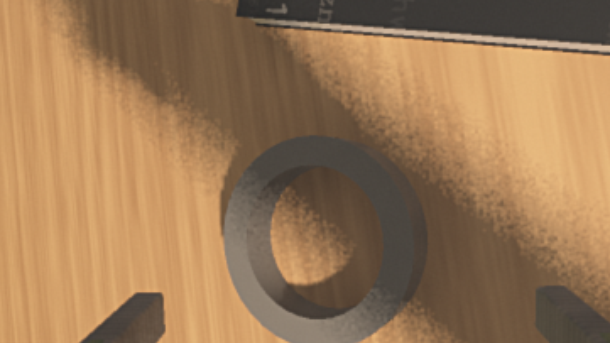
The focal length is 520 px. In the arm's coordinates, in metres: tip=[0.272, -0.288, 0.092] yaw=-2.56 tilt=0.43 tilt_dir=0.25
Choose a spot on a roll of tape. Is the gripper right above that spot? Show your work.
Roll of tape: pixel (264, 269)
Going straight down, the gripper lands at: (462, 242)
Offset right in the picture: about -0.103 m
Offset up in the picture: about -0.016 m
Picture right, in the arm's axes = (cos(yaw), sin(yaw)) = (cos(-2.56), sin(-2.56)) = (-0.836, -0.549)
Picture up, in the arm's axes = (-sin(yaw), cos(yaw)) = (0.549, -0.836)
Move = offset right * picture right + offset up * picture up = -0.103 * (-0.836, -0.549) + (-0.016) * (0.549, -0.836) = (0.077, 0.070) m
Target = tip + move = (0.272, -0.288) + (0.077, 0.070) = (0.349, -0.218) m
Distance to move = sqrt(0.077^2 + 0.070^2) = 0.104 m
Lined up (within 0.02 m)? 0.104 >= 0.02, so no
